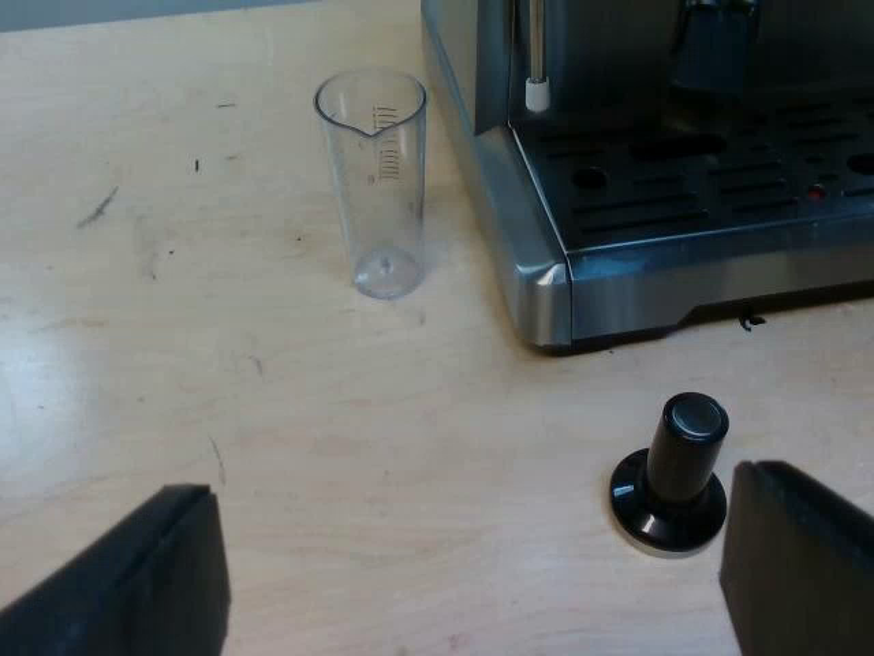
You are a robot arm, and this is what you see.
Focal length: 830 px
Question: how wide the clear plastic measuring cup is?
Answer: ~4.3cm

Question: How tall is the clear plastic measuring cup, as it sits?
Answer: ~11.4cm

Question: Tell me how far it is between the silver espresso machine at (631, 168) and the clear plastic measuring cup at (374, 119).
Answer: ~13.8cm

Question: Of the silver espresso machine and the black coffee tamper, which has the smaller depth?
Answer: the black coffee tamper

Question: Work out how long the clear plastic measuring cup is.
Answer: ~11.9cm

